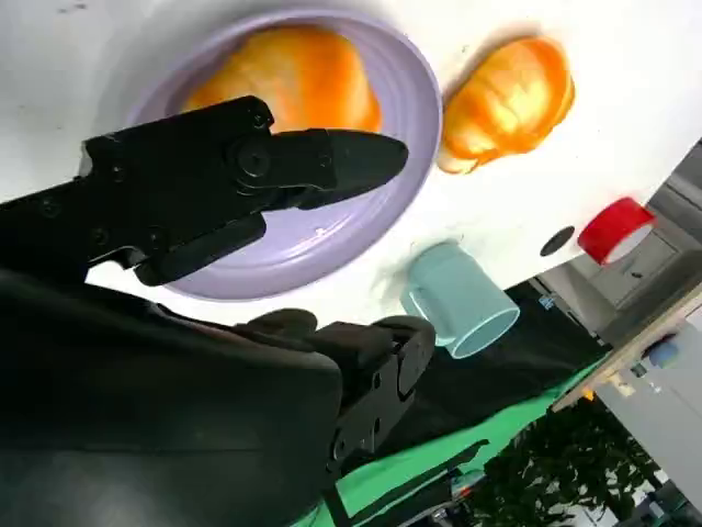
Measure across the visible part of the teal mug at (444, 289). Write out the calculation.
Actual span ~ 12.4 cm
Edge pixels: (415, 258), (493, 342)
Apparent span = sqrt((493 - 415)**2 + (342 - 258)**2) = 115 px
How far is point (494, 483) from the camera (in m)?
3.56
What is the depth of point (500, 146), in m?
0.30
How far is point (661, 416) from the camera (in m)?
1.94
